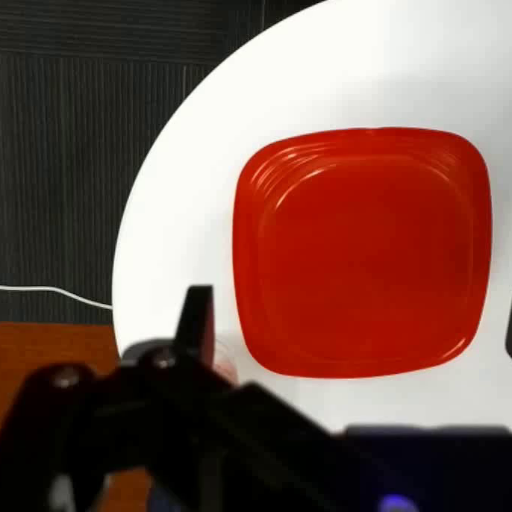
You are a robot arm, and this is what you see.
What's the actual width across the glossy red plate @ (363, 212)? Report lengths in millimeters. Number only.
247
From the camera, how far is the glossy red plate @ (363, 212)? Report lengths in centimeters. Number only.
49.6
